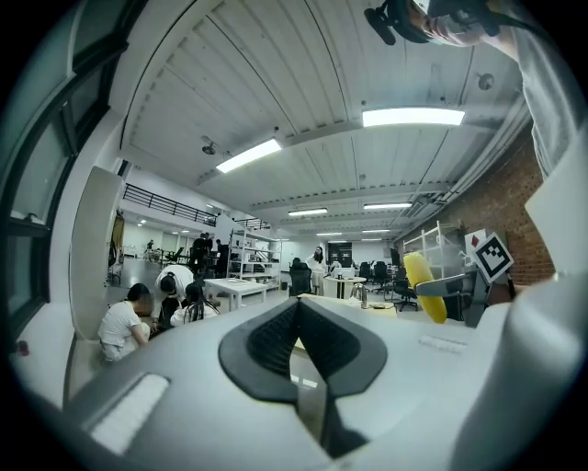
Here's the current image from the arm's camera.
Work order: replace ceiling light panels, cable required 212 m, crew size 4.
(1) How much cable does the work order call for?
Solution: The work order calls for 212 m of cable.
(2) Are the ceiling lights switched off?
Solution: No, the ceiling lights are on.
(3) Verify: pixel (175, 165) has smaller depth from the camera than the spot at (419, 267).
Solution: Nope
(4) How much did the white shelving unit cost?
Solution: The photo can't tell me that.
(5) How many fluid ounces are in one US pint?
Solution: There are 16 US fluid ounces in one US pint.
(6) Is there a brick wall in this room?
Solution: Yes, there is a brick wall on the right side.
